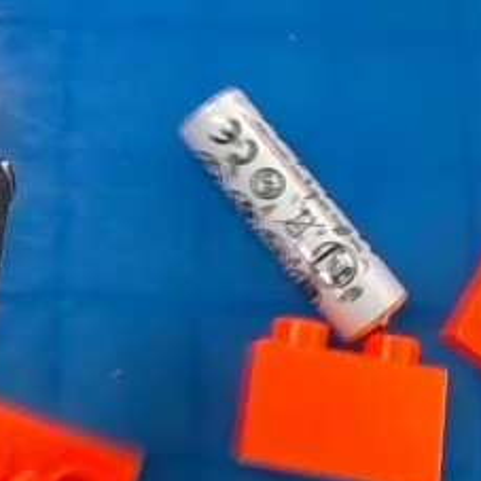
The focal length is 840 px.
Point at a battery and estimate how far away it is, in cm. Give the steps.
Location: (291, 210)
Edge pixels: (202, 106), (382, 325)
Apparent size = sqrt((382 - 202)**2 + (325 - 106)**2) = 283 px
True size ~ 5.0 cm
Distance from the camera = focal length * true size / apparent size = 840 * 5.0 / 283 = 14.8 cm
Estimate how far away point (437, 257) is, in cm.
15.6
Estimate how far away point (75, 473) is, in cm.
13.1
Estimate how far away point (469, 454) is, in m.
0.145
